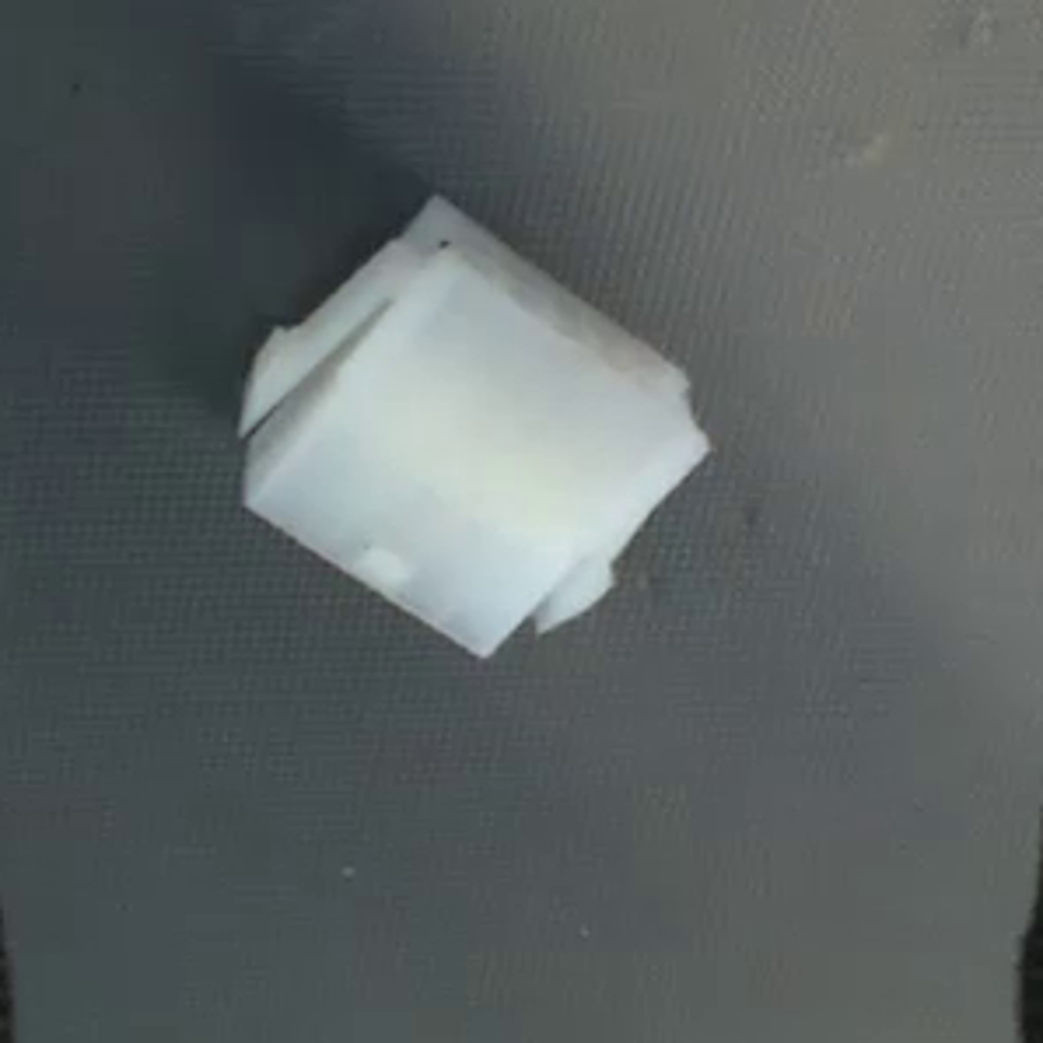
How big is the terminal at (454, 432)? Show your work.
True size: about 2.8 cm
Opposite edges: (301, 322), (622, 553)
Size in pixels = sqrt((622 - 301)^2 + (553 - 322)^2) = 395 px
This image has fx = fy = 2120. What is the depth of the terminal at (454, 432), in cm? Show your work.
Depth = focal length * true size / size in pixels = 2120 * 2.8 / 395 = 15.0 cm
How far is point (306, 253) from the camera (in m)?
0.15
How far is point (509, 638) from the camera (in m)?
0.16
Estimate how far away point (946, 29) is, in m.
0.15
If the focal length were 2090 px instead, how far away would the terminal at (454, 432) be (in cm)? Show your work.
Depth = focal length * true size / size in pixels = 2090 * 2.8 / 395 = 14.8 cm
